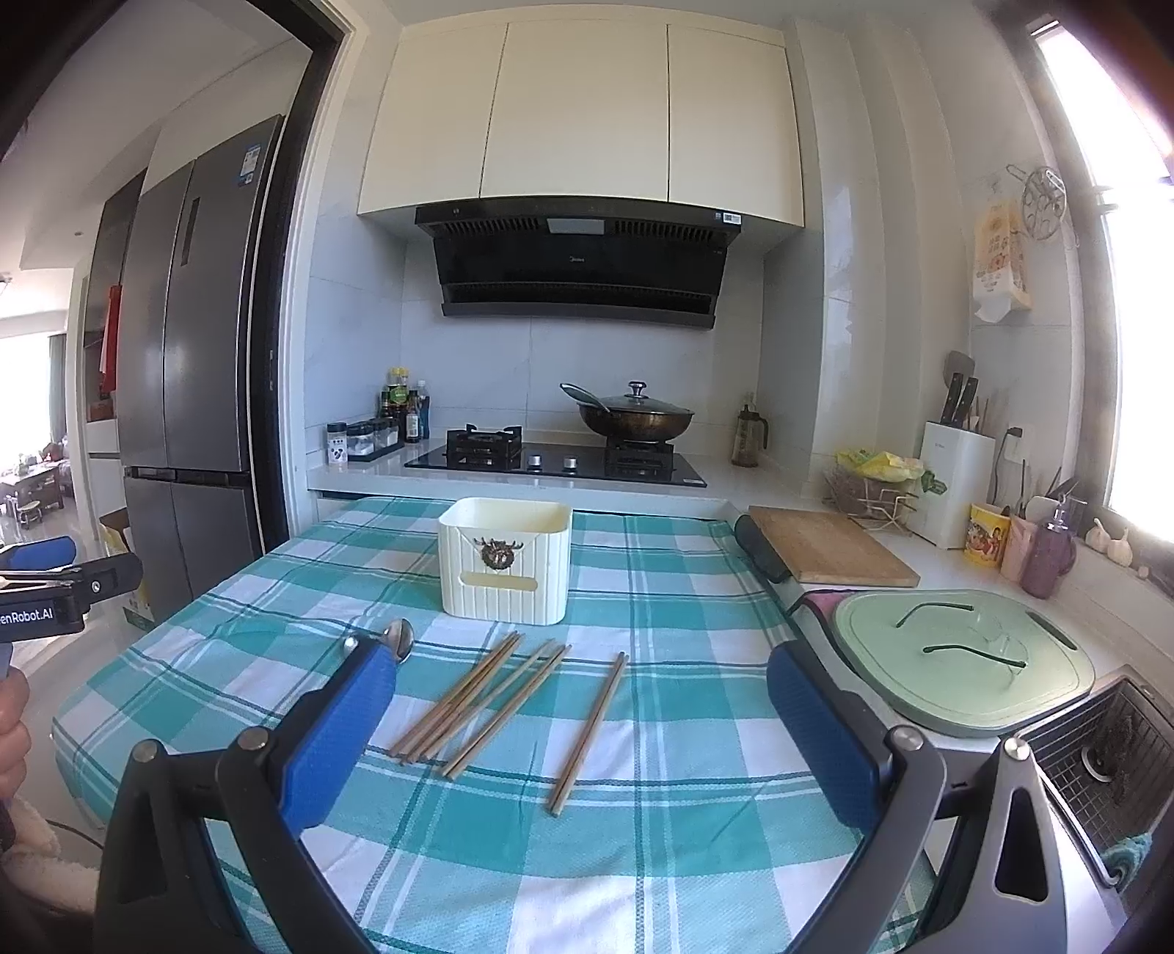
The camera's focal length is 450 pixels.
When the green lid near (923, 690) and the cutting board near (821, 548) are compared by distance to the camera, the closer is the green lid.
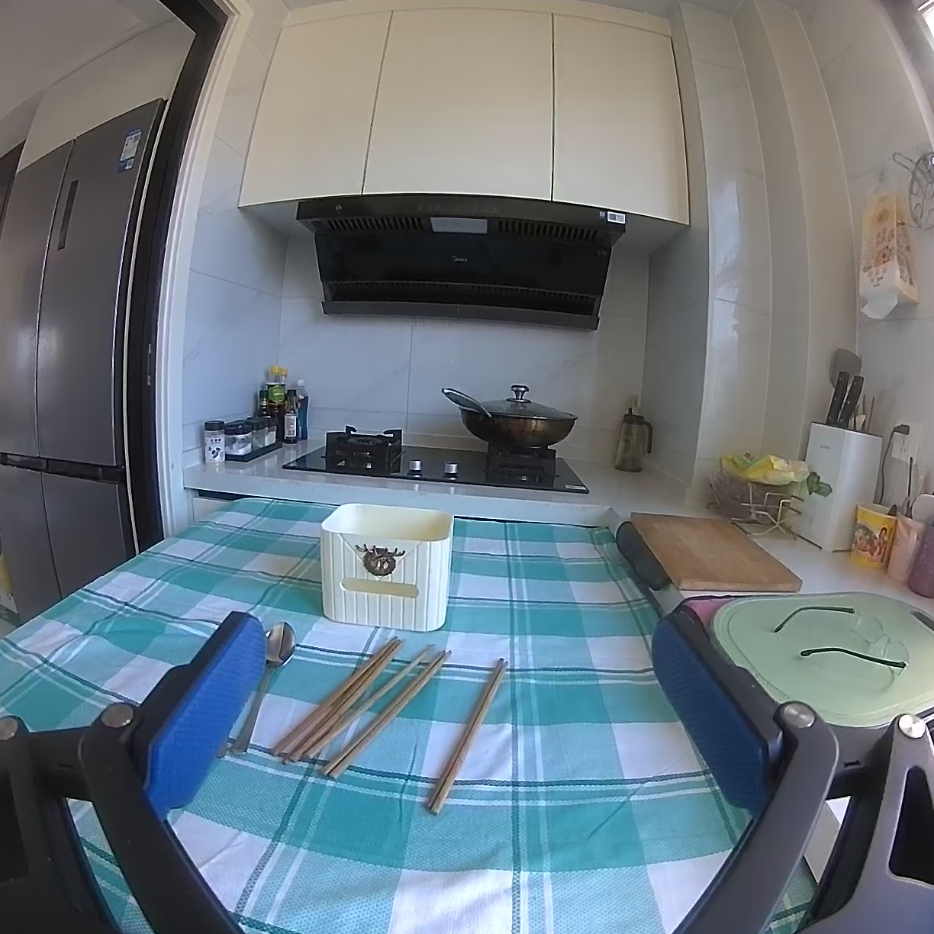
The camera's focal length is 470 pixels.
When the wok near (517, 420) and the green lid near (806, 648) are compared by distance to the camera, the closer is the green lid.
